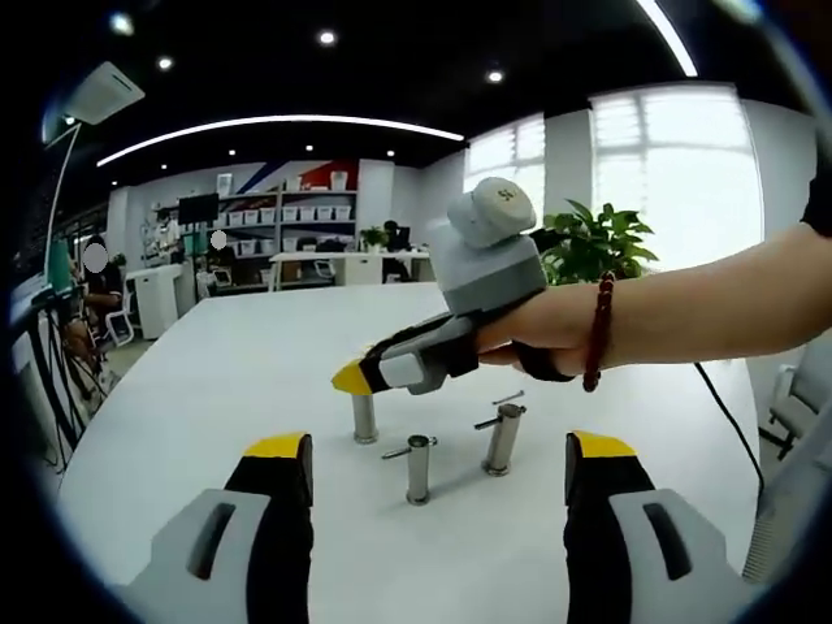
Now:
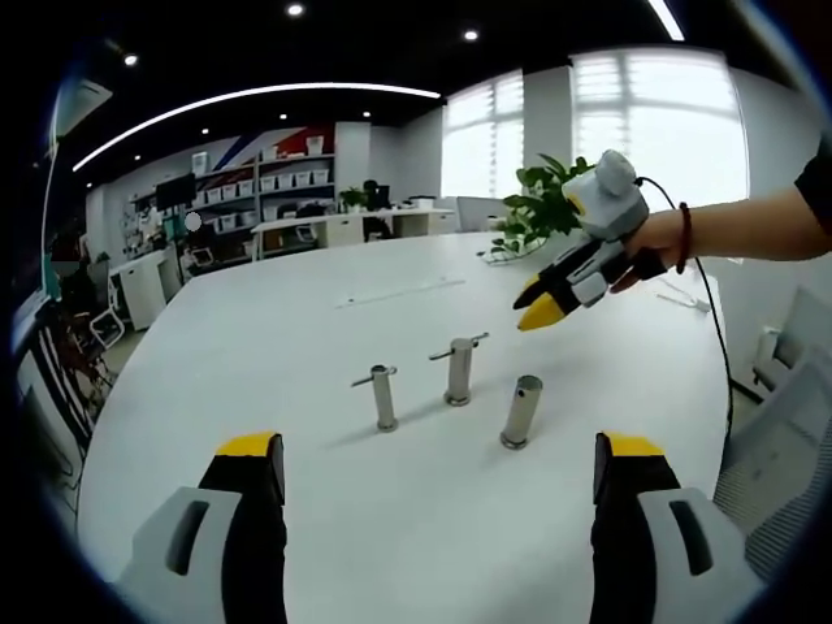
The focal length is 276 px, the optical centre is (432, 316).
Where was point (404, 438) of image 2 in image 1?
[438, 513]
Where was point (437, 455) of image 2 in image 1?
[476, 533]
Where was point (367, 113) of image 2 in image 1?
[391, 152]
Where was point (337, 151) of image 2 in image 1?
[360, 188]
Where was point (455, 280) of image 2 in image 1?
hidden
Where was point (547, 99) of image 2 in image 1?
[568, 143]
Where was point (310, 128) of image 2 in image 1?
[334, 162]
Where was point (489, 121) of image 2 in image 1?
[511, 166]
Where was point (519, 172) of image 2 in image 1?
[546, 218]
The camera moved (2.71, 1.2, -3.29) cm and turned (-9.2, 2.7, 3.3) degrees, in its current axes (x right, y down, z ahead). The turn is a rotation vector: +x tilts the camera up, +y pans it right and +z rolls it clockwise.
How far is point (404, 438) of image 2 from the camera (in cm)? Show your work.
In image 1: (438, 513)
Lens distortion: too large to triangulate
Depth ≈ 21.9 cm
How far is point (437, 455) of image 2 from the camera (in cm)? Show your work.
In image 1: (476, 533)
Lens distortion: too large to triangulate
Depth ≈ 20.2 cm
